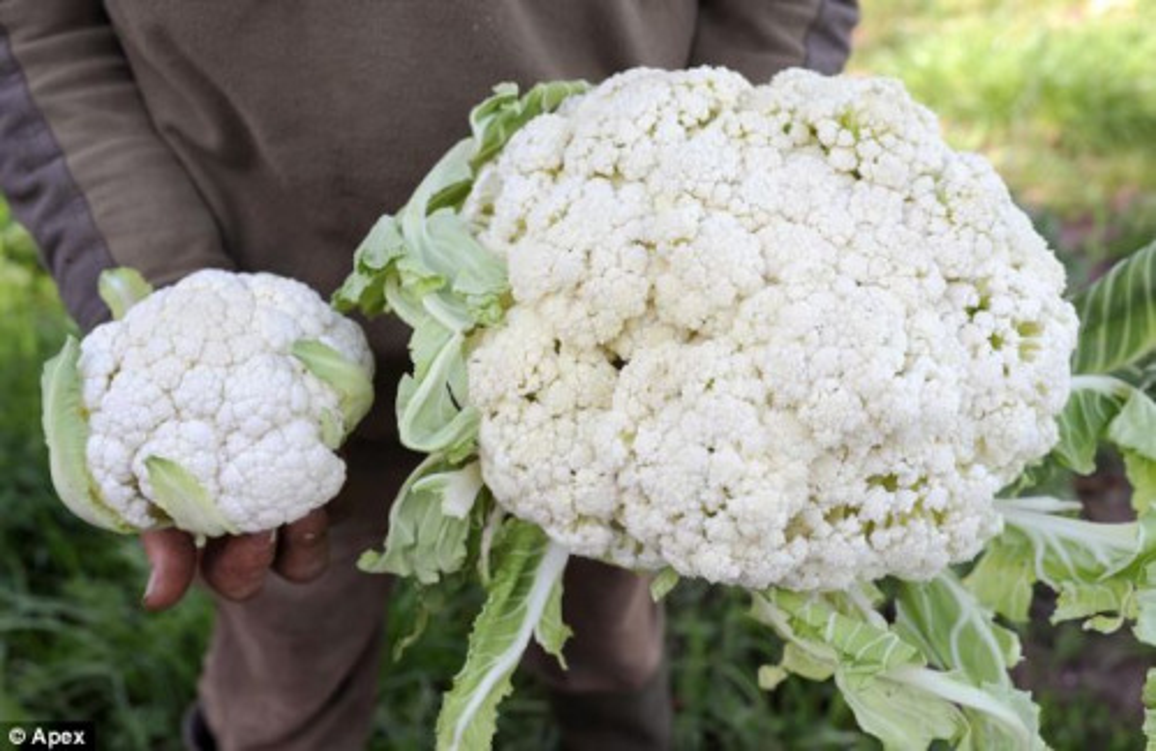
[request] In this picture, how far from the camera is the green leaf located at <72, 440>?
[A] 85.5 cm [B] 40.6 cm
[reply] [A]
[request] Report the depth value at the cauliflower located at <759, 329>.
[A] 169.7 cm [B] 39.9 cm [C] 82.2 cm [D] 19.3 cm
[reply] [C]
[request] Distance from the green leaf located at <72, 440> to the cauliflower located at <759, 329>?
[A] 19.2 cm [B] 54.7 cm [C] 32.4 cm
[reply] [C]
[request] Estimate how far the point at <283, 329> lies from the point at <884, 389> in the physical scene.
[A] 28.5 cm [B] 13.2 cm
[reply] [A]
